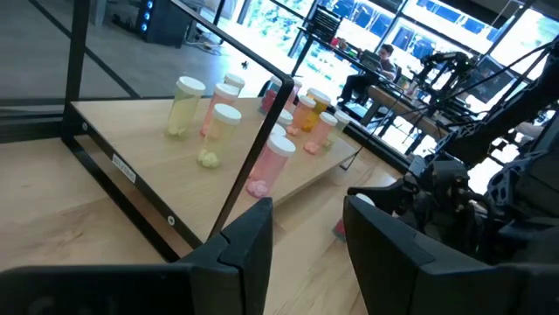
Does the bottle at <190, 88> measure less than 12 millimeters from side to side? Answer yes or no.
no
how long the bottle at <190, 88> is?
68 millimeters
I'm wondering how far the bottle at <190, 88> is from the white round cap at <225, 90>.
40 millimeters
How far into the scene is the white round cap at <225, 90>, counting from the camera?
307 millimeters
